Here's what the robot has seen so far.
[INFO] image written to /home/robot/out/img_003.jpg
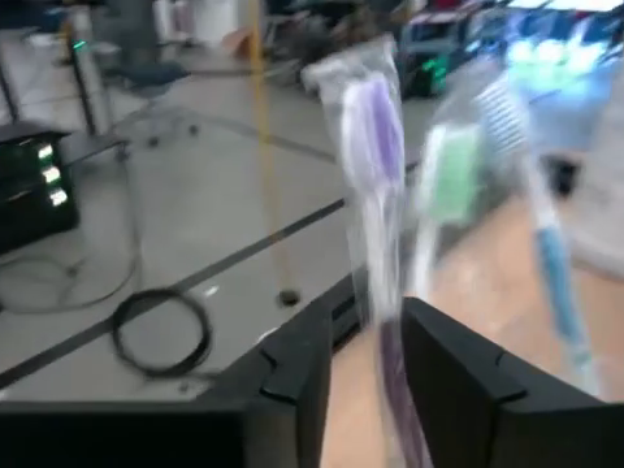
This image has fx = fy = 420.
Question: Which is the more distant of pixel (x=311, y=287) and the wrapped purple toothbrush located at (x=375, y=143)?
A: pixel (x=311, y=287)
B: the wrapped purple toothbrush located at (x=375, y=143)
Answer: A

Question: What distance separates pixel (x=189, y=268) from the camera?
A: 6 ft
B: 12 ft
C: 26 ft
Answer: A

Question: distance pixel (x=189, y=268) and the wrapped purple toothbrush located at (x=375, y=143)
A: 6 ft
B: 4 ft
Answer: A

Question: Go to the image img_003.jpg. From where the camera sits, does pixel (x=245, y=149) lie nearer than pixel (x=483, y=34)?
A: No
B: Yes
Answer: B

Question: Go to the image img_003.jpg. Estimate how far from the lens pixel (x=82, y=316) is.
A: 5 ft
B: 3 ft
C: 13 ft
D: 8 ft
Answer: A

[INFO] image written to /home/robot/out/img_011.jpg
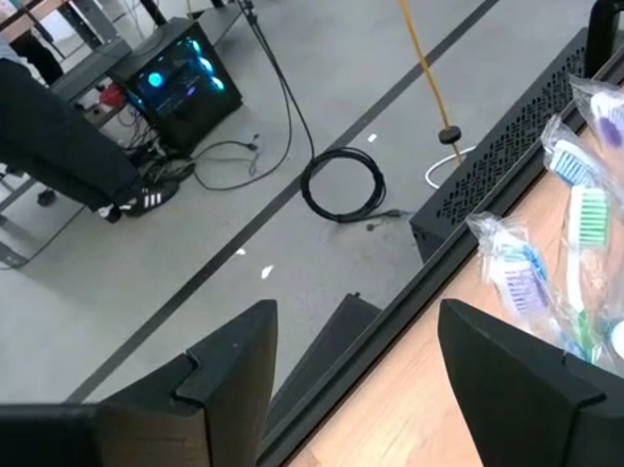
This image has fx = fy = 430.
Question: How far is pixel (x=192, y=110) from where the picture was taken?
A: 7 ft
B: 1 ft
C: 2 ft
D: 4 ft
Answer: A

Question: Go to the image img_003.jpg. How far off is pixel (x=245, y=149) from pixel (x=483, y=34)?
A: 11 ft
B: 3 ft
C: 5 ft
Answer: A

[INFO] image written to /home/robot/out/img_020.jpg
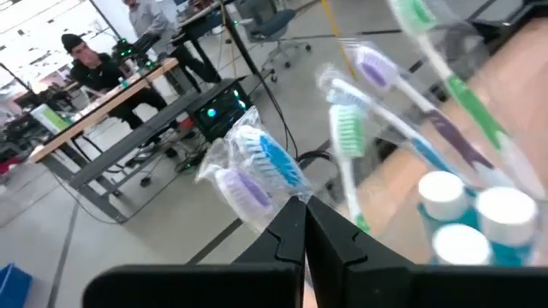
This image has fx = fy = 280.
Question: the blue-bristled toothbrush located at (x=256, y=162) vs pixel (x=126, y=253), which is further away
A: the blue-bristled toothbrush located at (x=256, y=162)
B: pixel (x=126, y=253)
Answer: B

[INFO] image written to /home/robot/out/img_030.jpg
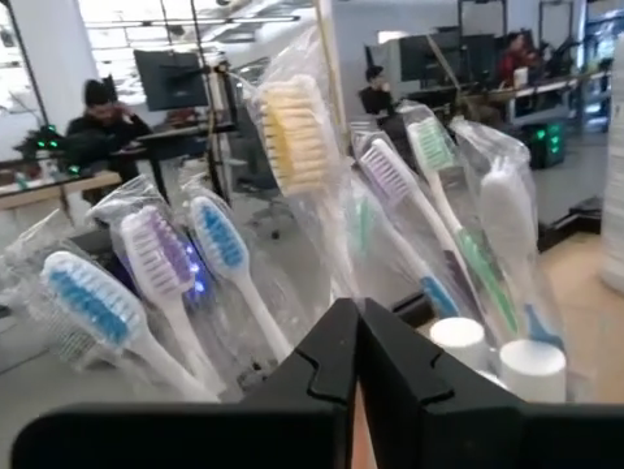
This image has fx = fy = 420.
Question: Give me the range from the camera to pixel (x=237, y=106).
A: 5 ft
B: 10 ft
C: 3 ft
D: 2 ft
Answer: B

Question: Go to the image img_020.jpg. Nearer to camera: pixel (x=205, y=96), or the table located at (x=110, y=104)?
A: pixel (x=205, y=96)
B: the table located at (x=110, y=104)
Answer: B

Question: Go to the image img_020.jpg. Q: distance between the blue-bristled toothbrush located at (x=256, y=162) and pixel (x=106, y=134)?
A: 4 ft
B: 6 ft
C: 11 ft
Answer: C

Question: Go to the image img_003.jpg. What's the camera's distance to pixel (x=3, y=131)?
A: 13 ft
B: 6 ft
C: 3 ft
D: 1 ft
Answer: B

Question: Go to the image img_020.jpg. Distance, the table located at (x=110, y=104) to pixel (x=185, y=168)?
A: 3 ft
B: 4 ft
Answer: A

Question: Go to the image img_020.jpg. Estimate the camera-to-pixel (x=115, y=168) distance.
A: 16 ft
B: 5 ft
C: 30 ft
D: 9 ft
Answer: D

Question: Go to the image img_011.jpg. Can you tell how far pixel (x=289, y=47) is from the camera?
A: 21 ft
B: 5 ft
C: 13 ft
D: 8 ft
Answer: D

